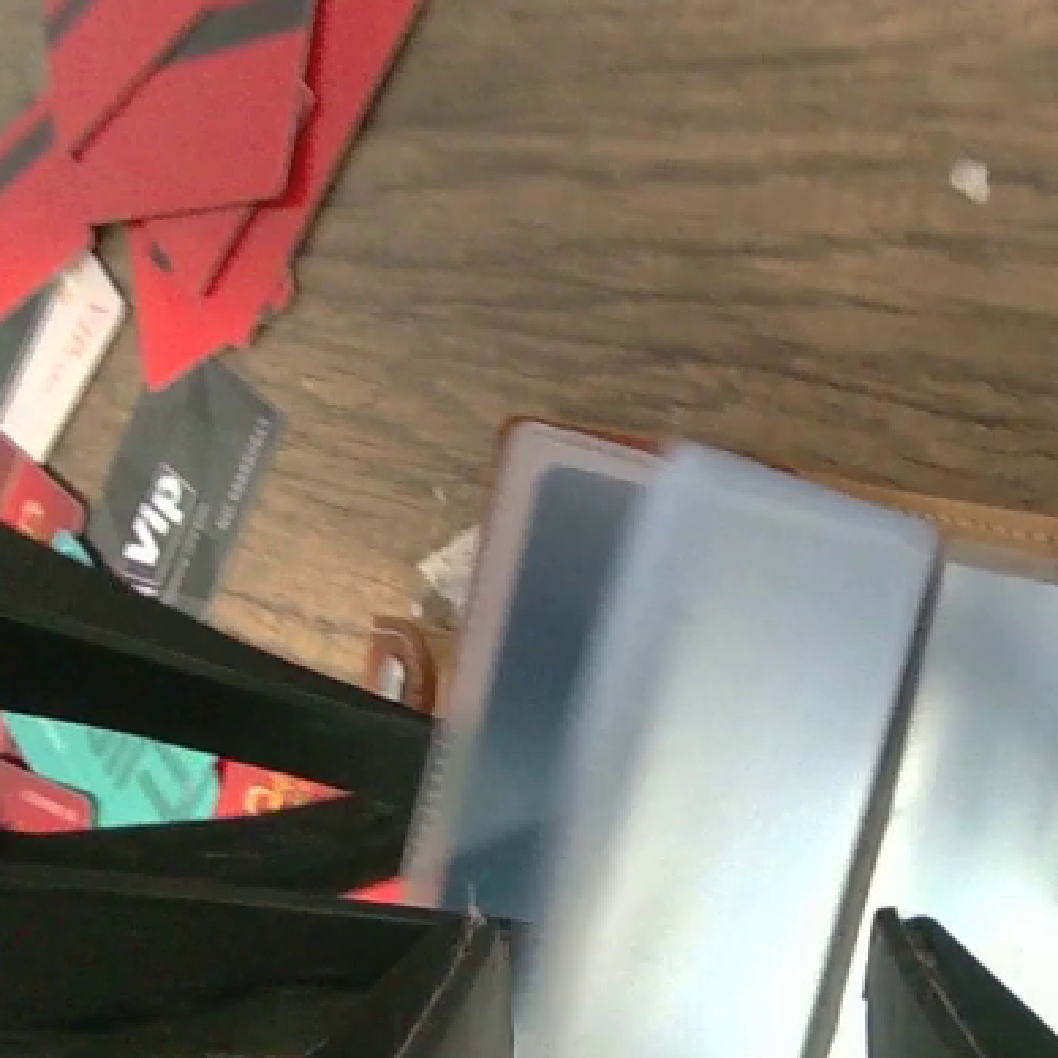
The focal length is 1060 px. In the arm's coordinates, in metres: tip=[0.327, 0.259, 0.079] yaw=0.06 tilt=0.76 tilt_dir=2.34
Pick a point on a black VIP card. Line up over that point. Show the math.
Black VIP card: at (199, 441)
Where the gripper would land: (896, 899)
Gap right in the image ~ -0.168 m
Gap up in the image ~ 0.085 m
Image right, in the arm's axes = (cos(yaw), sin(yaw)) = (cos(0.06), sin(0.06)) = (0.998, 0.060)
Image up, in the arm's axes = (-sin(yaw), cos(yaw)) = (-0.060, 0.998)
Move = gap right * image right + gap up * image up = -0.168 * (0.998, 0.060) + 0.085 * (-0.060, 0.998) = (-0.173, 0.075) m
Goal = tip + move = (0.327, 0.259) + (-0.173, 0.075) = (0.154, 0.334) m
Length of the move = sqrt((-0.173)**2 + 0.075**2) = 0.189 m
Lined up to begin with (within 0.02 m)? 0.189 >= 0.02, so no
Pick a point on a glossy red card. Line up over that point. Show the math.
Glossy red card: at (205, 134)
Where the gripper would land: (896, 899)
Gap right in the image ~ -0.164 m
Gap up in the image ~ 0.157 m
Image right, in the arm's axes = (cos(yaw), sin(yaw)) = (cos(0.06), sin(0.06)) = (0.998, 0.060)
Image up, in the arm's axes = (-sin(yaw), cos(yaw)) = (-0.060, 0.998)
Move = gap right * image right + gap up * image up = -0.164 * (0.998, 0.060) + 0.157 * (-0.060, 0.998) = (-0.173, 0.147) m
Goal = tip + move = (0.327, 0.259) + (-0.173, 0.147) = (0.154, 0.406) m
Length of the move = sqrt((-0.173)**2 + 0.147**2) = 0.227 m
Lined up to begin with (within 0.02 m)? 0.227 >= 0.02, so no
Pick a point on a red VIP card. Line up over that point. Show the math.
Red VIP card: at (1, 232)
Where the gripper would land: (896, 899)
Gap right in the image ~ -0.260 m
Gap up in the image ~ 0.158 m
Image right, in the arm's axes = (cos(yaw), sin(yaw)) = (cos(0.06), sin(0.06)) = (0.998, 0.060)
Image up, in the arm's axes = (-sin(yaw), cos(yaw)) = (-0.060, 0.998)
Move = gap right * image right + gap up * image up = -0.260 * (0.998, 0.060) + 0.158 * (-0.060, 0.998) = (-0.269, 0.142) m
Goal = tip + move = (0.327, 0.259) + (-0.269, 0.142) = (0.058, 0.401) m
Length of the move = sqrt((-0.269)**2 + 0.142**2) = 0.304 m
Lined up to begin with (within 0.02 m)? 0.304 >= 0.02, so no
